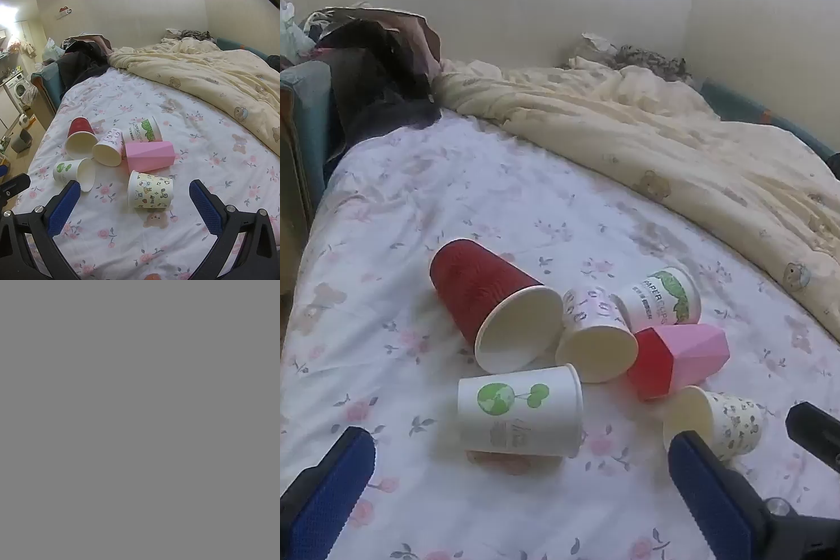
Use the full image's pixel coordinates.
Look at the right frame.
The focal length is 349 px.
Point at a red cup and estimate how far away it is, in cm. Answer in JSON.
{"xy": [485, 303], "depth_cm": 26.2}
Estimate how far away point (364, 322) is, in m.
0.299
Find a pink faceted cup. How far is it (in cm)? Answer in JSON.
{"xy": [680, 357], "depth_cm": 26.9}
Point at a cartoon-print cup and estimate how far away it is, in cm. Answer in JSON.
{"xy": [716, 422], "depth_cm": 22.5}
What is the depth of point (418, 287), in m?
0.352
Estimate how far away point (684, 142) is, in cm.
70.5
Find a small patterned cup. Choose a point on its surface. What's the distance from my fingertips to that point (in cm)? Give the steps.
Where the fingertips would meet: at (520, 423), depth ≈ 13.1 cm
Small patterned cup: at (595, 337), depth ≈ 27.8 cm
Ahead = object depth − fingertip depth = 27.8 − 13.1 = 14.7 cm
Right of the fingertips ≈ 6.1 cm
Down from the fingertips ≈ -3.1 cm
Straight-line distance = √(ahead² + right² + down²) = √(14.7² + 6.1² + (-3.1)²) = 16.2 cm
